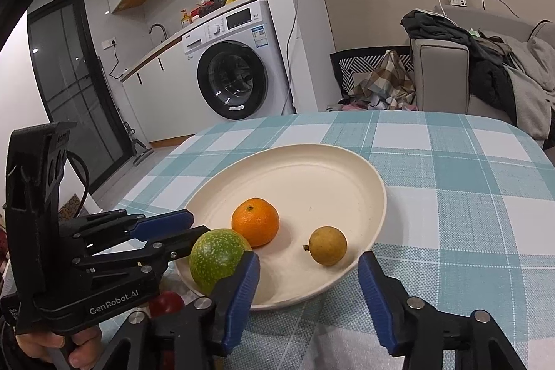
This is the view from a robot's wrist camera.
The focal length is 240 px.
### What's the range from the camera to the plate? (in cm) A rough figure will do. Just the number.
24

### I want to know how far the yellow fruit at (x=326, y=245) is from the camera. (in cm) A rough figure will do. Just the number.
15

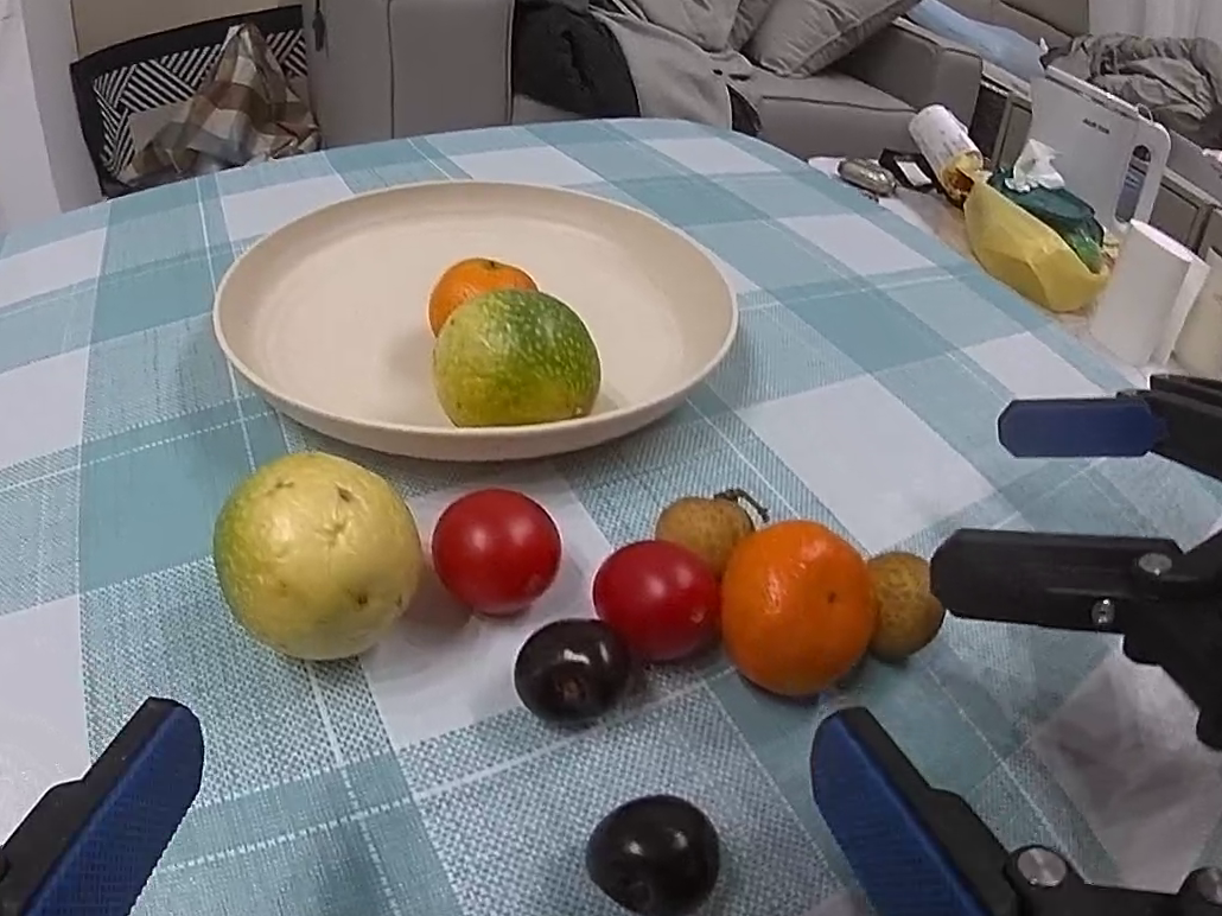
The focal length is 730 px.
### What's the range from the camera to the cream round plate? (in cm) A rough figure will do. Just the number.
28

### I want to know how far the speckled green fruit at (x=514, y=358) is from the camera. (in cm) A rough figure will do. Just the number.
20

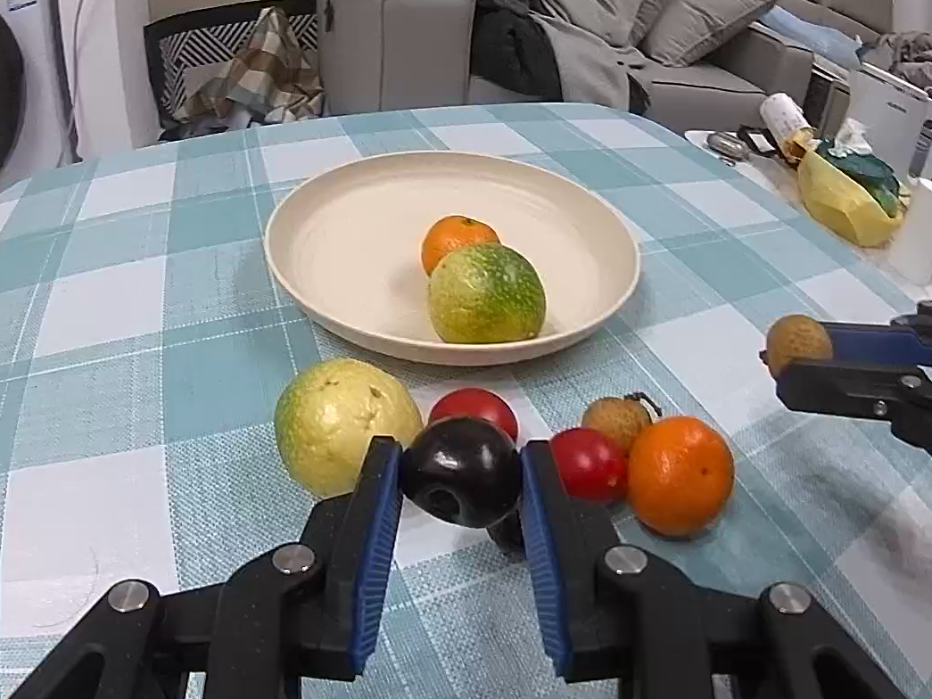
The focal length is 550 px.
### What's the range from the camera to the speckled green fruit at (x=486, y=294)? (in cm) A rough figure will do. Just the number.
21

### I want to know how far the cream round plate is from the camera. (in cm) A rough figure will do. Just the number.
30

